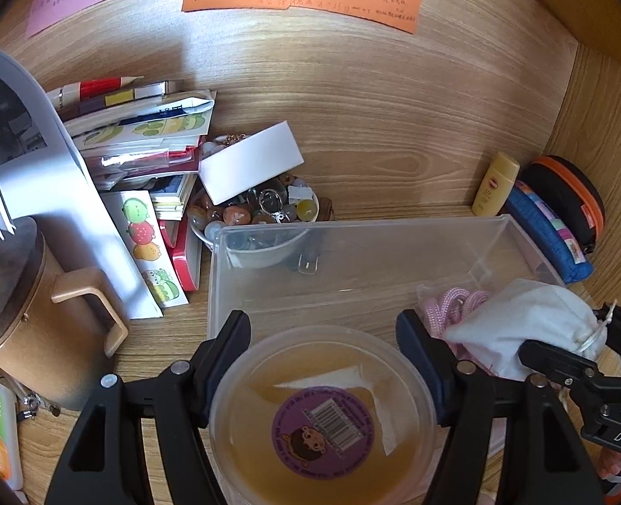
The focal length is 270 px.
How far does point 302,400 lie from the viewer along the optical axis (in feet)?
0.232

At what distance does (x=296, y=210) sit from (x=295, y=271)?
49 mm

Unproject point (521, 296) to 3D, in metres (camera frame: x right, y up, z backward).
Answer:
(0.125, -0.027, -0.120)

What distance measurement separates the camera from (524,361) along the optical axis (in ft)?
0.349

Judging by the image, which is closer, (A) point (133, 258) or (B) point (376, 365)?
(B) point (376, 365)

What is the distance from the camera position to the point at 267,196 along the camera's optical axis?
19.6 centimetres

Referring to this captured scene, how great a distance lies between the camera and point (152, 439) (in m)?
0.121

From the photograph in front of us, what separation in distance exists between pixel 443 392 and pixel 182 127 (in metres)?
0.168

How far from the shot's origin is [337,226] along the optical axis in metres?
0.172

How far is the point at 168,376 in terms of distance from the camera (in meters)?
0.069

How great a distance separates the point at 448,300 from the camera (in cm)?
19.1

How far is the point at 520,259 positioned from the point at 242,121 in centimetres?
28.7

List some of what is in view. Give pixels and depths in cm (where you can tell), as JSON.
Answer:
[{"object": "pink cord", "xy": [459, 309]}, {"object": "white box", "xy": [251, 162], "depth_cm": 17.0}, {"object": "pouch", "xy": [523, 317], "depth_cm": 11.1}, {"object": "brown lidded mug", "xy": [26, 296]}, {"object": "bin", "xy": [368, 244], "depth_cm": 19.0}]

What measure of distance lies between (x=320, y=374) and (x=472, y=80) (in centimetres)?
32.5

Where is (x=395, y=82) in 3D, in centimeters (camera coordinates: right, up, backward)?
(8.2, 16.7, -21.2)

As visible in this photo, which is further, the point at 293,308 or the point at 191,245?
the point at 293,308

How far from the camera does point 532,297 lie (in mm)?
114

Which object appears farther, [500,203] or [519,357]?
[500,203]
